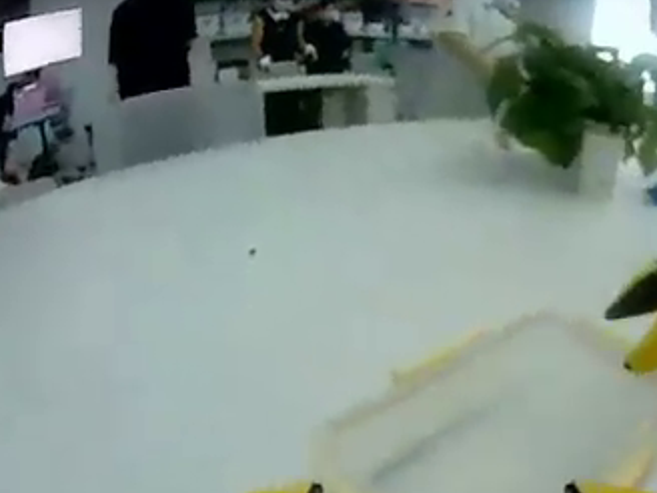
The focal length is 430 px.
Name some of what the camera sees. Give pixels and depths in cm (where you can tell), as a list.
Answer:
- clear food container [493, 467]
- white table [193, 327]: 37.3 cm

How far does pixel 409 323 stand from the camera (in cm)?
35.8

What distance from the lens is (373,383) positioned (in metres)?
0.298

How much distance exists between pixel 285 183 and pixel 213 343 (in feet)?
1.340

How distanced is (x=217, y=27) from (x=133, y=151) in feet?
13.188

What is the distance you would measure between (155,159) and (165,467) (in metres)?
0.842

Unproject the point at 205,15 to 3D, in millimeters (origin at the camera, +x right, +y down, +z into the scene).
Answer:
(-1518, -2523, 4099)

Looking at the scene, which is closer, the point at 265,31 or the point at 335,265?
the point at 335,265

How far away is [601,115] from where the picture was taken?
0.562 metres

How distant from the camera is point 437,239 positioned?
1.637ft

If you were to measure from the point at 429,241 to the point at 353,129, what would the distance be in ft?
2.284

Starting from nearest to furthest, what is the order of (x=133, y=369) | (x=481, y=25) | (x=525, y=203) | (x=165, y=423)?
(x=165, y=423) < (x=133, y=369) < (x=525, y=203) < (x=481, y=25)

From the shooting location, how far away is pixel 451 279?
418 mm

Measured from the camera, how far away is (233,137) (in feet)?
3.361

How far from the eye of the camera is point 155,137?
937 millimetres

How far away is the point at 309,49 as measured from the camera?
12.437ft

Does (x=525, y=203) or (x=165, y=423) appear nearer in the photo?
(x=165, y=423)

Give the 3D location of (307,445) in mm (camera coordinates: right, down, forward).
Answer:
(-19, 125, 252)
